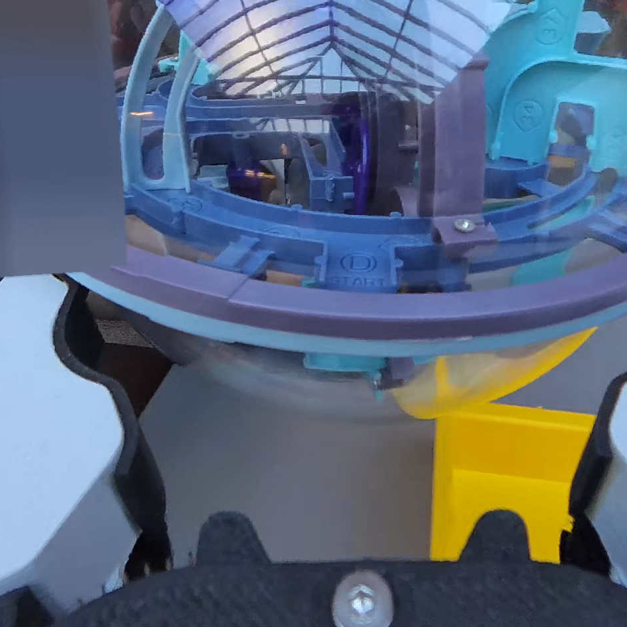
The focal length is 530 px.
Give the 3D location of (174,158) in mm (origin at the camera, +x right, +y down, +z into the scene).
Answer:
(-23, -27, 90)

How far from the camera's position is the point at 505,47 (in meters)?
0.083

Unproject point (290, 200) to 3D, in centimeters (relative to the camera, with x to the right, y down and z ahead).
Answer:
(-0.4, -2.0, 8.9)

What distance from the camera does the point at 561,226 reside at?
0.085 metres

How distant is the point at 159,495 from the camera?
0.086 m

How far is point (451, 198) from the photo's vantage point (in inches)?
3.31

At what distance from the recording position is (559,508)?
1.147ft

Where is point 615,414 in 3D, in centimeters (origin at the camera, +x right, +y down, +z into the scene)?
(4.2, 1.3, 7.2)

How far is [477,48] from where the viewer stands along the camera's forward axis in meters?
0.083

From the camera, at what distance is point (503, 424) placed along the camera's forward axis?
34.5 centimetres

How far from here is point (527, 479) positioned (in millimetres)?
366

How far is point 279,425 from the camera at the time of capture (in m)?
0.417
